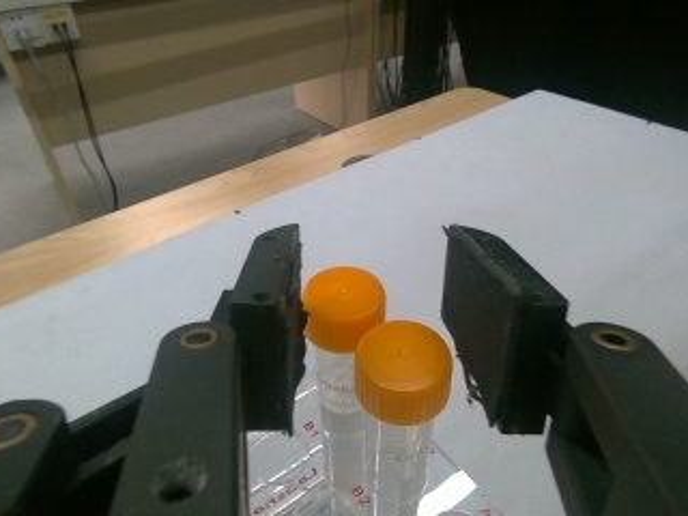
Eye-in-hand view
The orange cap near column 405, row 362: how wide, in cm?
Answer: Something like 1.9cm.
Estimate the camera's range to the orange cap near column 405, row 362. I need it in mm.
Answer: Around 97mm.
